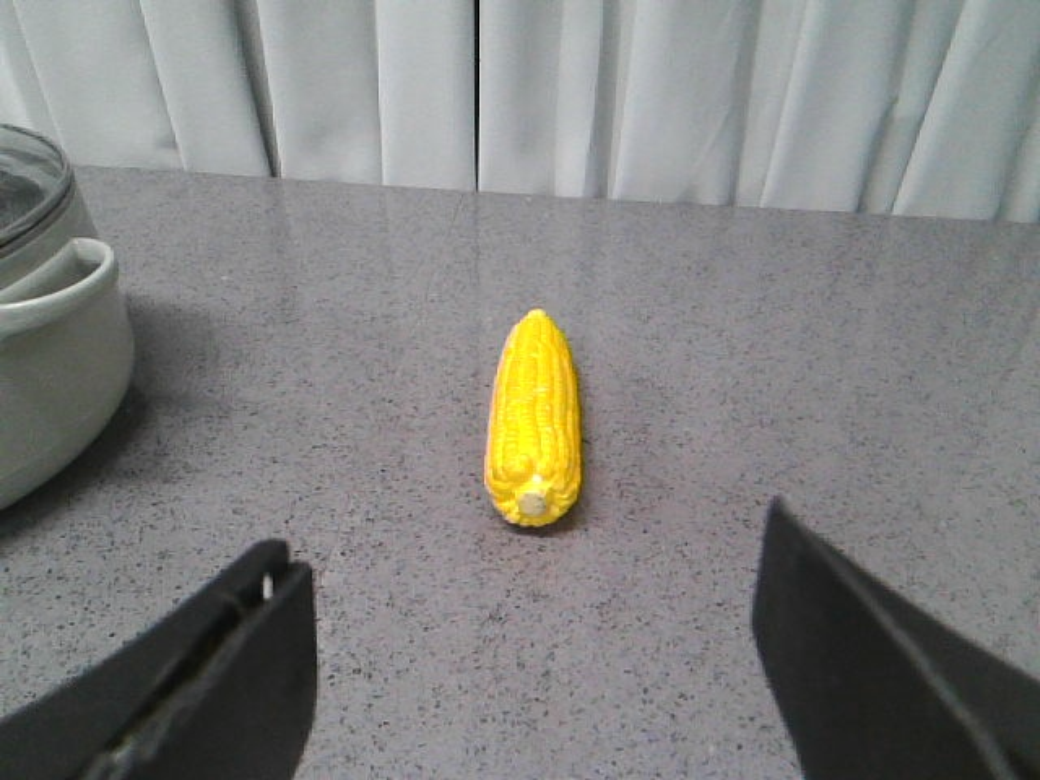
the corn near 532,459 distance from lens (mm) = 384
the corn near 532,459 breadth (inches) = 2
